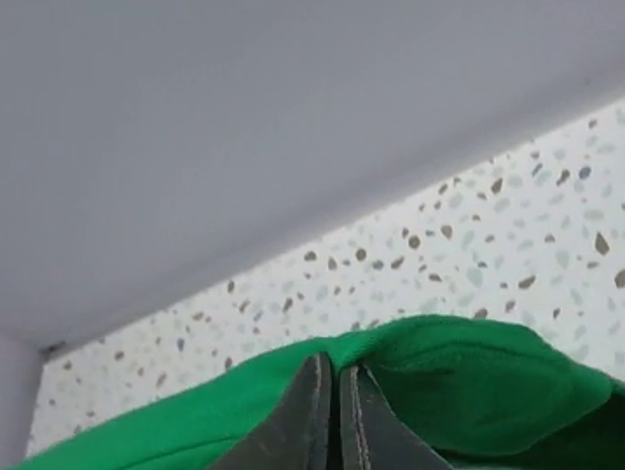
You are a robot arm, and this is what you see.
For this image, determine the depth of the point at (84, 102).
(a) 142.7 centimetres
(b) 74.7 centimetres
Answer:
b
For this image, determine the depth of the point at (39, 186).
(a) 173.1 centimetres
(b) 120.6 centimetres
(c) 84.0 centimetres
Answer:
c
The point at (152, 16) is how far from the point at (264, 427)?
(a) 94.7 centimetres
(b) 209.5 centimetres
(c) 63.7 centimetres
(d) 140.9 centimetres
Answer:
c
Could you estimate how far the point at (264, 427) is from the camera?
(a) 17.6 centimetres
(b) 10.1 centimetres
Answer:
b
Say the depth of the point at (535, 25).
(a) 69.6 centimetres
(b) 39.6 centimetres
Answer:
a
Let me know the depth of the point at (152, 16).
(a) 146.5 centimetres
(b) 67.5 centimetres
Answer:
b
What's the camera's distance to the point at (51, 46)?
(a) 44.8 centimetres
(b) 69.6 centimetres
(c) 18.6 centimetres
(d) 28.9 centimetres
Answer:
b
